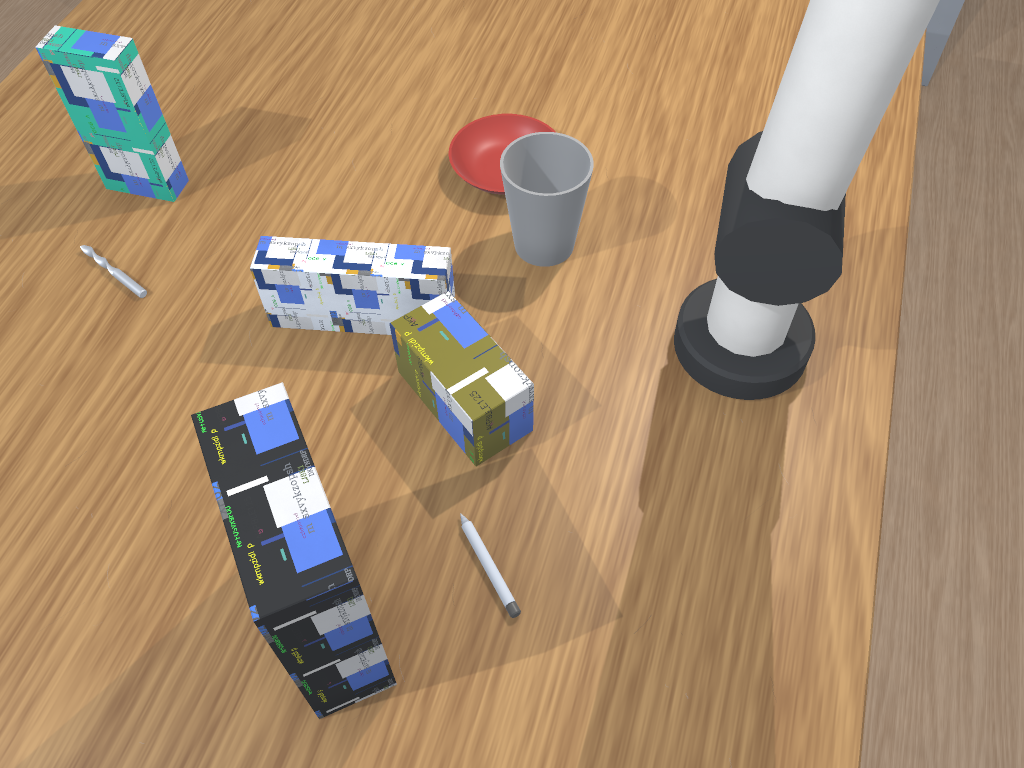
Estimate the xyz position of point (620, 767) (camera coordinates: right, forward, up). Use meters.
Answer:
(0.077, 0.653, -0.274)

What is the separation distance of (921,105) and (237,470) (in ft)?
7.131

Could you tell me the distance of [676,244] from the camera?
942mm

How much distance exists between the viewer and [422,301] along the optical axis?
0.831 m

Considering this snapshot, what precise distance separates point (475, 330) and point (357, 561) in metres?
0.217

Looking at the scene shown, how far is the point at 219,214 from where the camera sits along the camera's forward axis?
38.27 inches

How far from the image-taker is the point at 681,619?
2.345 feet

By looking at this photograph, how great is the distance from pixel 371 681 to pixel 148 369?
1.264ft

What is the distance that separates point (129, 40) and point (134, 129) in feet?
0.288

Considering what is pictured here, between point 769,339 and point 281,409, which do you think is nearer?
point 281,409

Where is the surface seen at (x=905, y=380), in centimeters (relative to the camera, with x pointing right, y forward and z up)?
(76.3, 177.2, 0.7)

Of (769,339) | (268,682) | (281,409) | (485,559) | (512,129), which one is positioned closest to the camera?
(281,409)

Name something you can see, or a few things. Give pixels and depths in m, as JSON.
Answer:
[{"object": "box", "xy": [346, 282], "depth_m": 0.818}, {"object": "pen", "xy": [490, 568], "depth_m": 0.730}]

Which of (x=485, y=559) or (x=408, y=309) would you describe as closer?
(x=485, y=559)

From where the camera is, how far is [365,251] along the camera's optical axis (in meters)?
0.824

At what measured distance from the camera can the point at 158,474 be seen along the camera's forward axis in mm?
792

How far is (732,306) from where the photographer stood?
30.63 inches

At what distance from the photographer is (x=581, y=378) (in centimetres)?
84.7
